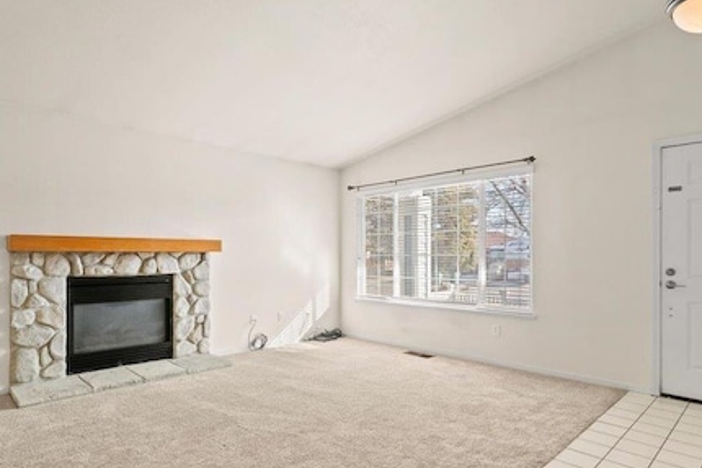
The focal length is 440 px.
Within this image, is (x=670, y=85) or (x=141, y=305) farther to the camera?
(x=141, y=305)

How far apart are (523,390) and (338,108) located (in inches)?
128

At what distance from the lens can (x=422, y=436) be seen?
288cm

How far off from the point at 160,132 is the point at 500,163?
11.9 ft

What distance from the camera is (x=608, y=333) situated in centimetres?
402

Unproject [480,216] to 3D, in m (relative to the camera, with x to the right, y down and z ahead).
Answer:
(1.44, -0.19, 4.98)

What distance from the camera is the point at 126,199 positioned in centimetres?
448

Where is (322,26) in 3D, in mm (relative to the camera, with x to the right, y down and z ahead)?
(-217, -1539, 3366)

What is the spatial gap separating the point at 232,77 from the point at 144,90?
0.79m

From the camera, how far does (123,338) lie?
444 centimetres

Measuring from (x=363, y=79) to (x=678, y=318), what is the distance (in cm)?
337

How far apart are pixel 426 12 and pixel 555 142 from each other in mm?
1923

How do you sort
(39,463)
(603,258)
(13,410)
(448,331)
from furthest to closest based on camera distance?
(448,331) > (603,258) > (13,410) > (39,463)

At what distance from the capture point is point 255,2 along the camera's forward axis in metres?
3.02

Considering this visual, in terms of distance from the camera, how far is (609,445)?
2.77m

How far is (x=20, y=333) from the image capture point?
12.2 feet

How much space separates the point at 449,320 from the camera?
5193 millimetres

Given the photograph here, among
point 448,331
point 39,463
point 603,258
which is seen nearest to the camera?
point 39,463

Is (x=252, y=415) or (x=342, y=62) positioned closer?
(x=252, y=415)

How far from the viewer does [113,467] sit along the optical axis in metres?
2.41

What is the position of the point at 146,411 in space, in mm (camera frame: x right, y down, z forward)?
(-1556, 1353, 3275)

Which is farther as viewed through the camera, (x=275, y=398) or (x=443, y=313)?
(x=443, y=313)

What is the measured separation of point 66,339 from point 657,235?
5295 mm
